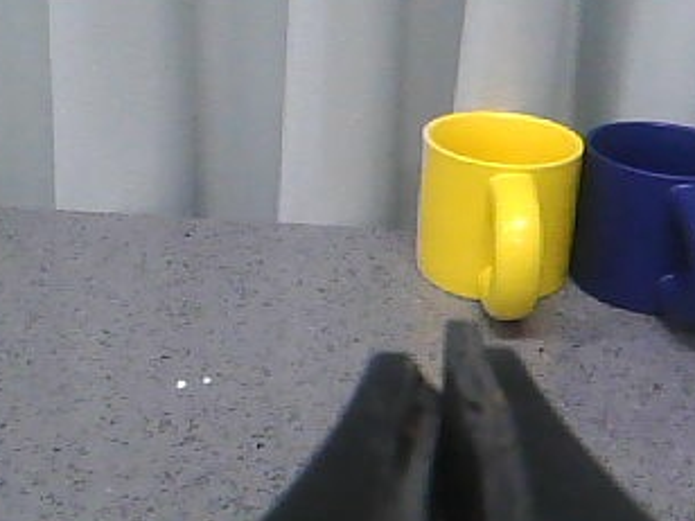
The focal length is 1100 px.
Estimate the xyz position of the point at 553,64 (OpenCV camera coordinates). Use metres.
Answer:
(0.122, -0.116, 0.639)

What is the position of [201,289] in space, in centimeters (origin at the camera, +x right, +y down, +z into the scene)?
(-7.8, 1.5, 60.5)

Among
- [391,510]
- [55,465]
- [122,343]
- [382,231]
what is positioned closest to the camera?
[391,510]

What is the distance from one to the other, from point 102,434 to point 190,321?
10.1 cm

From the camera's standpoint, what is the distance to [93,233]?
667 millimetres

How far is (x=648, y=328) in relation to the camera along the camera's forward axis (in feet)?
1.899

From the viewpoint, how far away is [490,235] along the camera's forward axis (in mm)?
578

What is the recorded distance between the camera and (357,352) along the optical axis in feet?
1.799

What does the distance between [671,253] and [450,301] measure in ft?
0.394

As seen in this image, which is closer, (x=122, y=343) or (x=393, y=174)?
(x=122, y=343)

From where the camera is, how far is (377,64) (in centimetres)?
64.7

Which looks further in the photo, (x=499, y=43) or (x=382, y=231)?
(x=382, y=231)

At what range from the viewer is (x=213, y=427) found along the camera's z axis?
49.0 cm

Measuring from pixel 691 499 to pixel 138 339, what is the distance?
27.0 cm

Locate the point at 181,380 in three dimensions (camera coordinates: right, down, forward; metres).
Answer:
(-0.076, 0.054, 0.525)

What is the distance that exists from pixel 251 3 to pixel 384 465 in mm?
591

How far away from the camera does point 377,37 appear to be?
0.640 meters

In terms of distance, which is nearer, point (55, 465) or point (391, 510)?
point (391, 510)

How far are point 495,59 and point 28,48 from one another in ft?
0.921

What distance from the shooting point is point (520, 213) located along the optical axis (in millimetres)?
548

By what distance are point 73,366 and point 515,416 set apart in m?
0.455

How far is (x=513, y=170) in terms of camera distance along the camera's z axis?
0.564m

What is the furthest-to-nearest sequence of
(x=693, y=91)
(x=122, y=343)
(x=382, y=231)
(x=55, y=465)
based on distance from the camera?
(x=382, y=231), (x=693, y=91), (x=122, y=343), (x=55, y=465)
